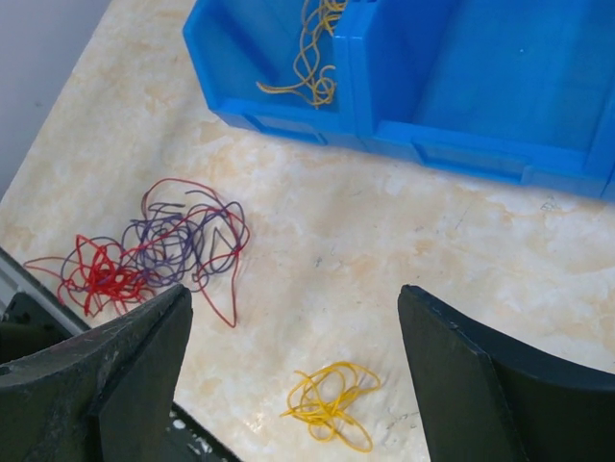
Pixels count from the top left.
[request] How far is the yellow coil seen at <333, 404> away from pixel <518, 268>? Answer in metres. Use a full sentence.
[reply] The actual distance between the yellow coil seen at <333, 404> and pixel <518, 268> is close to 0.160 m.
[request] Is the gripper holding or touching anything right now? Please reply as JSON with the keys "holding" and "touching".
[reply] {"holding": null, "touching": null}
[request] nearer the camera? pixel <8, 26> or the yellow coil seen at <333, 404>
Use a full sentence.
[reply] Comparing how far pixel <8, 26> and the yellow coil seen at <333, 404> are from the camera, the nearer is the yellow coil seen at <333, 404>.
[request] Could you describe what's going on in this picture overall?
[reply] A gripper with two dark fingers is over a light, mottled tabletop. Tangled cords in red, purple and yellow lie on the surface, and blue bins stand at the top of the view. One of the bins has more yellow cord in it.
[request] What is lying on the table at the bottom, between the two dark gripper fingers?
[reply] A tangled yellow cord
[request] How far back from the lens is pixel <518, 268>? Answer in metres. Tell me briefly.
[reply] Pixel <518, 268> sits 0.275 m from the camera.
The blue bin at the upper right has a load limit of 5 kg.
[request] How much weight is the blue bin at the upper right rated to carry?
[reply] 5 kg
